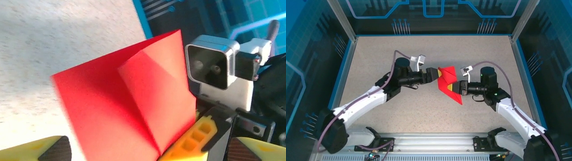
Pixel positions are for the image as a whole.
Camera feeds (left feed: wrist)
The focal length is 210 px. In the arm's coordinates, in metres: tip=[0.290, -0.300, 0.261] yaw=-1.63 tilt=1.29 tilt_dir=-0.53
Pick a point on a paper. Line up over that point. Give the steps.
Paper: pixel (119, 97)
Going straight down, the gripper lands at: (85, 155)
Offset right in the picture ~ 0.003 m
Offset up in the picture ~ 0.030 m
Picture right, in the arm's axes = (cos(yaw), sin(yaw)) = (cos(-1.63), sin(-1.63)) = (-0.059, -0.998)
Picture up, in the arm's axes = (-sin(yaw), cos(yaw)) = (0.998, -0.059)
Move = offset right * picture right + offset up * picture up = 0.003 * (-0.059, -0.998) + 0.030 * (0.998, -0.059) = (0.030, -0.005) m
New position = tip + move = (0.290, -0.300) + (0.030, -0.005) = (0.320, -0.305) m
Distance to move = sqrt(0.030**2 + (-0.005)**2) = 0.030 m
Lined up already (within 0.02 m)? 0.030 >= 0.02, so no
